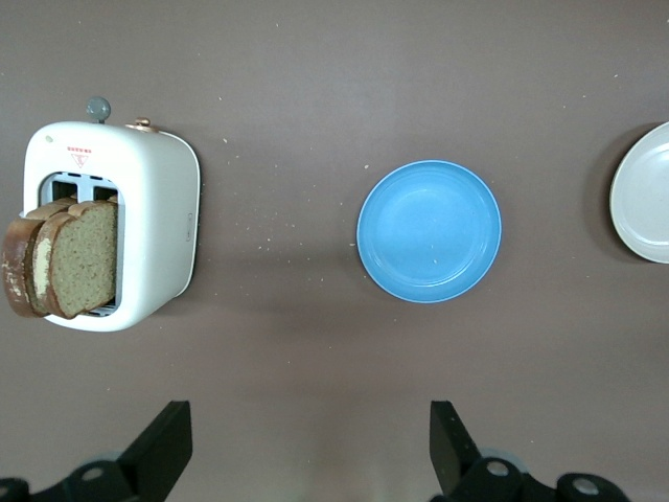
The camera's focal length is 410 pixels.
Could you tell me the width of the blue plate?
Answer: 200 millimetres
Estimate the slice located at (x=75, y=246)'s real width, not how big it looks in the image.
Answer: 80 millimetres
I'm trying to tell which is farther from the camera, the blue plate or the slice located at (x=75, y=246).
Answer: The blue plate
